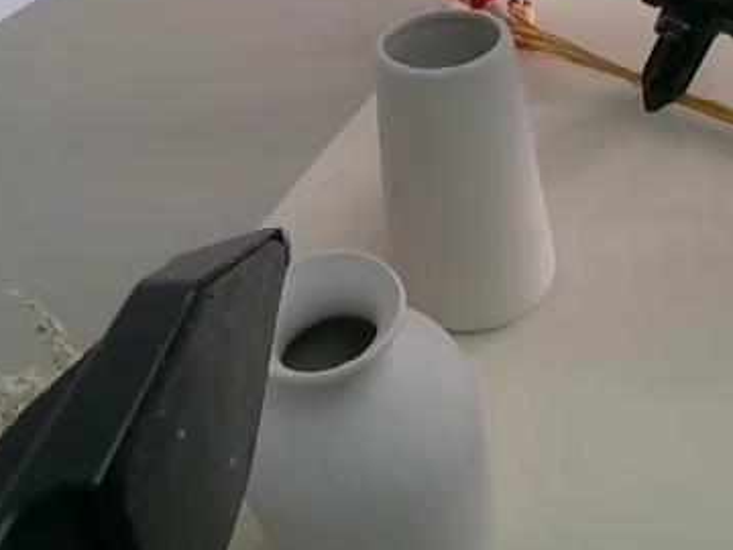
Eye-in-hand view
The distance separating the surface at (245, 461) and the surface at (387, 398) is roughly 0.140 metres.
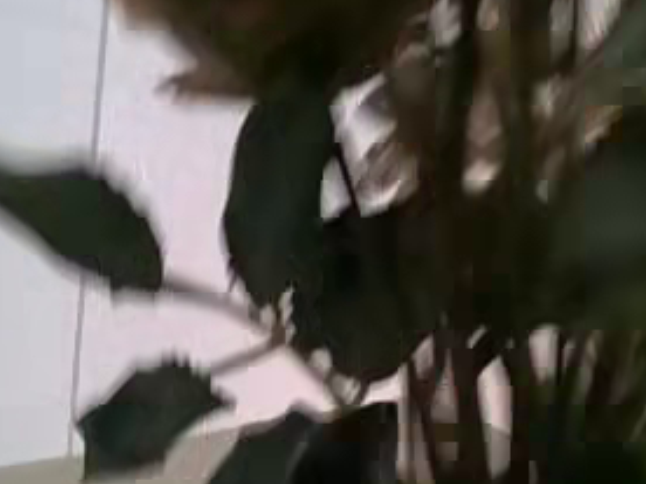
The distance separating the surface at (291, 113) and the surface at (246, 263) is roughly 0.020 metres.
